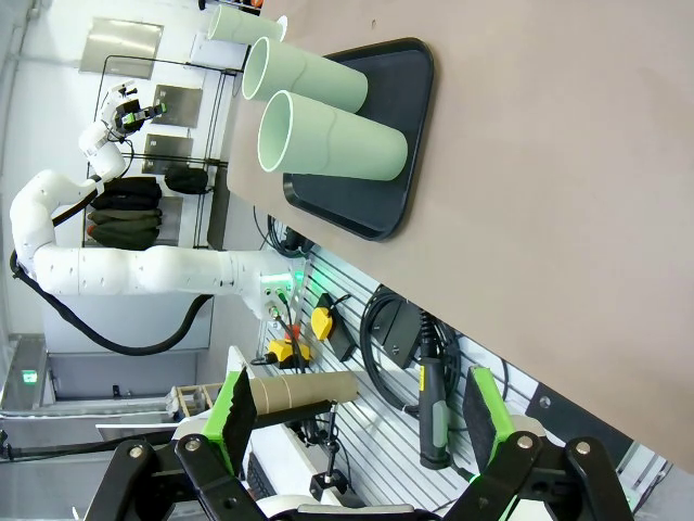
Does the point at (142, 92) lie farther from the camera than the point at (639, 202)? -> yes
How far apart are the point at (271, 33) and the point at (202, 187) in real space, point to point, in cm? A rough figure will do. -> 330 cm
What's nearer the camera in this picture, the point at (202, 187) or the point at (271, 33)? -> the point at (271, 33)
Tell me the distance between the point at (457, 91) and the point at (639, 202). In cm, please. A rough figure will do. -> 23 cm
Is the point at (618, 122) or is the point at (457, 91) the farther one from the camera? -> the point at (457, 91)
